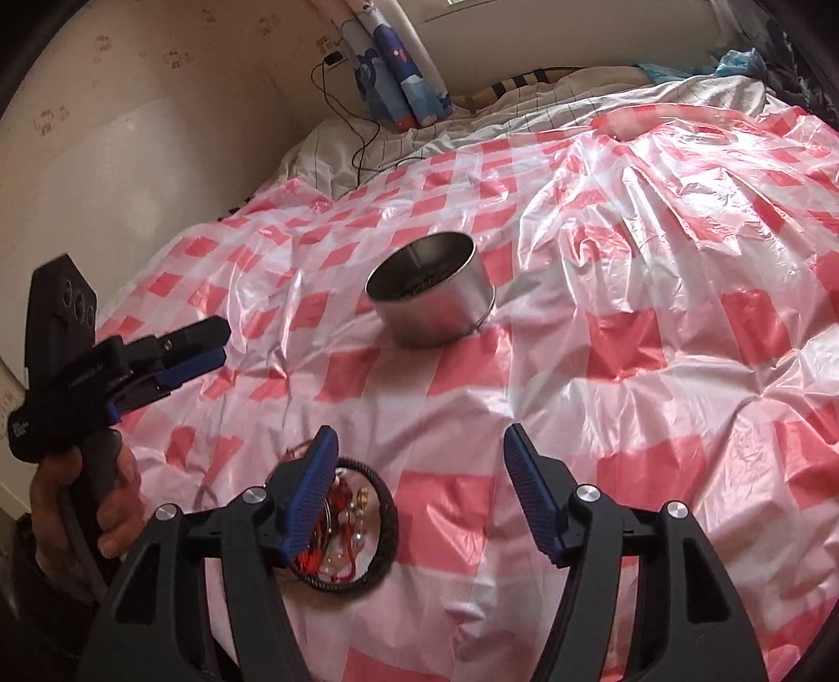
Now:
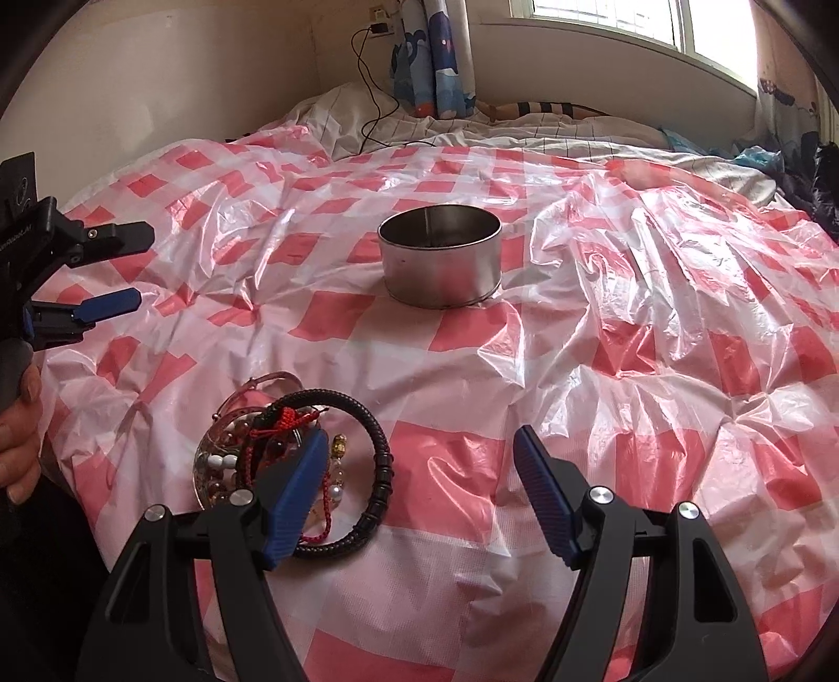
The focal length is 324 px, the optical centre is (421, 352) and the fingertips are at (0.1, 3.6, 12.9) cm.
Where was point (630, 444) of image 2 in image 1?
[614, 468]
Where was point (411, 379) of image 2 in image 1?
[412, 429]
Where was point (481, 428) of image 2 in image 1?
[473, 467]
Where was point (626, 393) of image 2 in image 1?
[619, 404]
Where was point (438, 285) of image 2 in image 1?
[431, 325]
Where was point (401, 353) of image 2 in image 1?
[403, 403]
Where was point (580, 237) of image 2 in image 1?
[569, 224]
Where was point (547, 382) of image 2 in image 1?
[533, 410]
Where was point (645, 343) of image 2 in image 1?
[648, 331]
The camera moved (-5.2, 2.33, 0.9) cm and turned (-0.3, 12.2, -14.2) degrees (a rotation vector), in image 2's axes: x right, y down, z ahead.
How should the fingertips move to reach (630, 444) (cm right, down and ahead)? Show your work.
Match in image 1: (614, 468)
Lens distortion: too large to triangulate
Estimated depth: about 12.1 cm
Right of the camera: about 9.5 cm
Down from the camera: about 4.2 cm
Offset = (right, down, depth) - fingertips = (9.5, 4.2, 12.1) - (0.1, 3.6, 12.9) = (9.4, 0.6, -0.8) cm
If I closed now, would that point be between the fingertips? no
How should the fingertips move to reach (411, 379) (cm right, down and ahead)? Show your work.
Match in image 1: (412, 429)
Lens distortion: small
Corrected for the turn = (412, 429) rotated by (0.3, -12.2, 14.2) degrees = (323, 416)
Shift in x = 323 - 411 = -88 px
Pixels from centre = 323 - 421 = -98 px
Depth = (focal length * move right - pixels from centre * move ahead) / shift = (324 * (-5.2) - (-98) * 0.9) / (-88) = (-1684.8 - (-88.2)) / (-88) = -1596.6 / (-88) = 18.1 cm
Right of the camera = (x - centre x) * depth / focal length = (411 - 421) * 18.1 / 324 = -0.6 cm
Down from the camera = (y - centre y) * depth / focal length = (379 - 352) * 18.1 / 324 = 1.5 cm
Offset = (right, down, depth) - fingertips = (-0.6, 1.5, 18.1) - (0.1, 3.6, 12.9) = (-0.7, -2.1, 5.2) cm
If I closed now, would that point be between the fingertips? no
